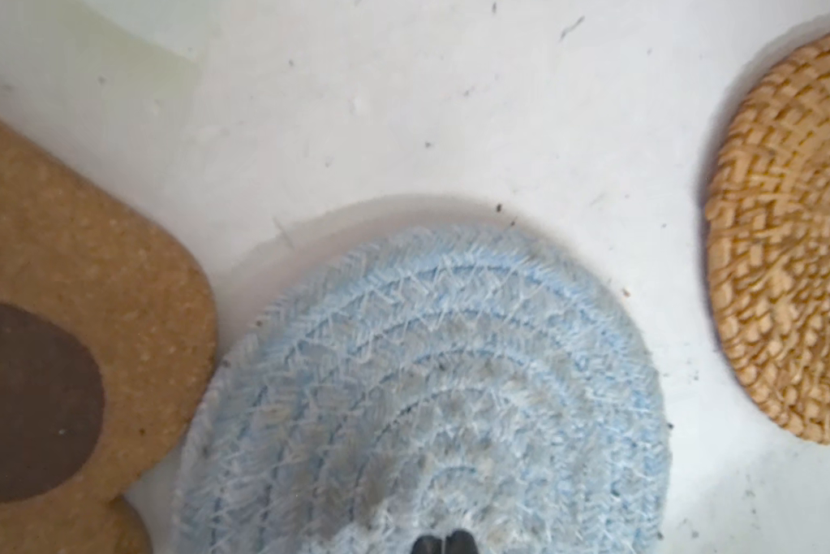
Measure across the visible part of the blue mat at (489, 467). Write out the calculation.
Actual size ~ 10.7 cm
Opposite edges: (174, 508), (668, 445)
Size in pixels = sqrt((668 - 174)**2 + (508 - 445)**2) = 498 px
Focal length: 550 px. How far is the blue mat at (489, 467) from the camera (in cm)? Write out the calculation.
Distance from the camera = focal length * actual size / size in pixels = 550 * 10.7 / 498 = 11.8 cm
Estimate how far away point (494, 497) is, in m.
0.117
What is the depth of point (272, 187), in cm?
10.6
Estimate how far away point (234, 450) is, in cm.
9.9
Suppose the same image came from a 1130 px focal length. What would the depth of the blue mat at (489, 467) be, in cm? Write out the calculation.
Distance from the camera = focal length * actual size / size in pixels = 1130 * 10.7 / 498 = 24.3 cm
